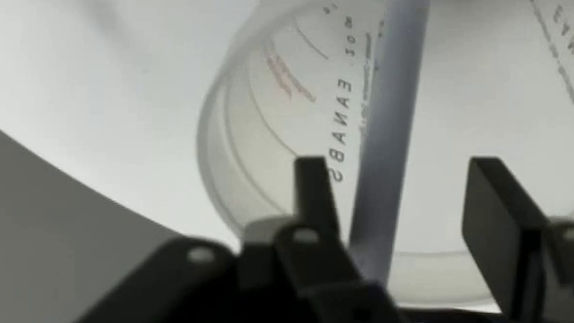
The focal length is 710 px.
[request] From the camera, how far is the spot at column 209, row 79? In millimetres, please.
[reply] 284 mm or so.
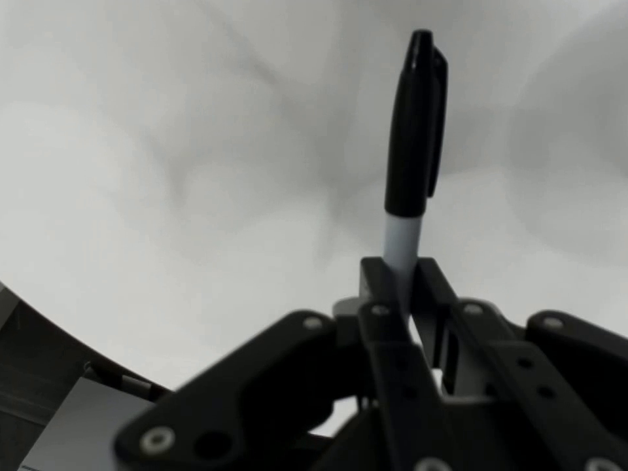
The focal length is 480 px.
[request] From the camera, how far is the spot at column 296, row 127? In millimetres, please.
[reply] 255 mm or so.
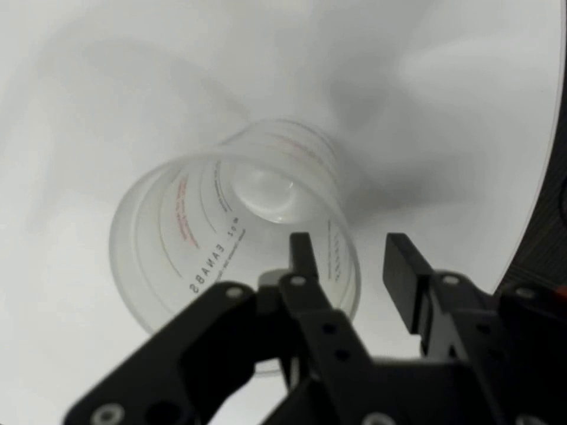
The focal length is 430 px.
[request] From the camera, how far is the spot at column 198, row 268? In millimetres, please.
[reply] 211 mm or so.
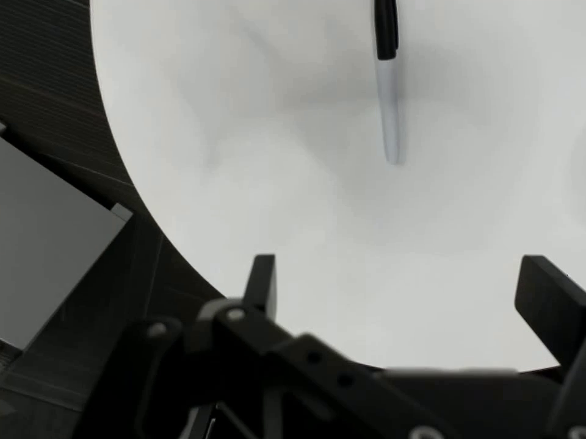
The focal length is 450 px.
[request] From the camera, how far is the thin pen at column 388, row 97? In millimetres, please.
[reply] 343 mm or so.
